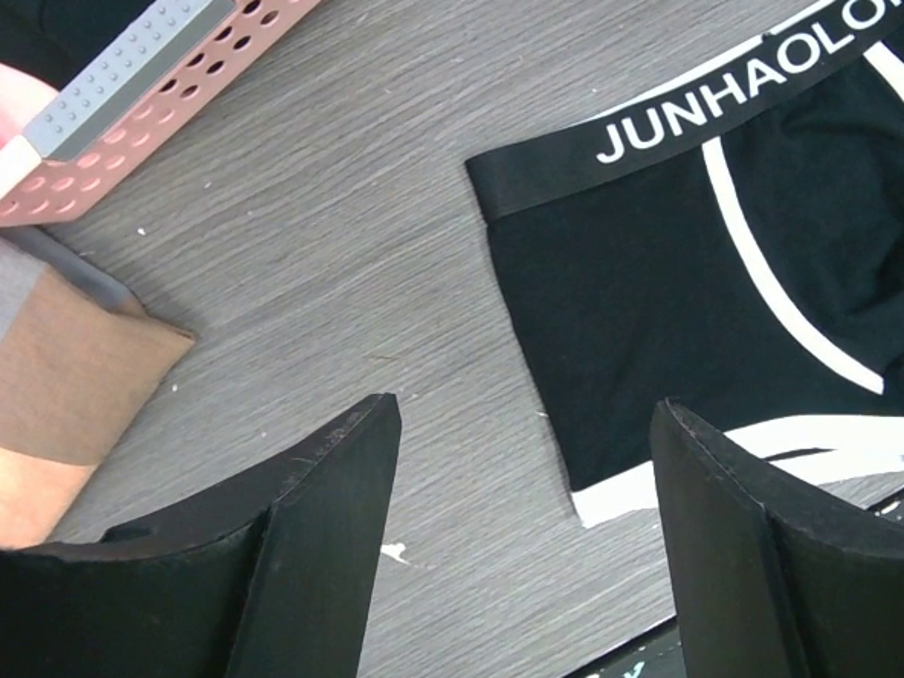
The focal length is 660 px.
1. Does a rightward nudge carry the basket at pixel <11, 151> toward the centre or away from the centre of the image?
Toward the centre
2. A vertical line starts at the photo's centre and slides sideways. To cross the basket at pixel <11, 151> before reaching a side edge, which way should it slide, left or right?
Left
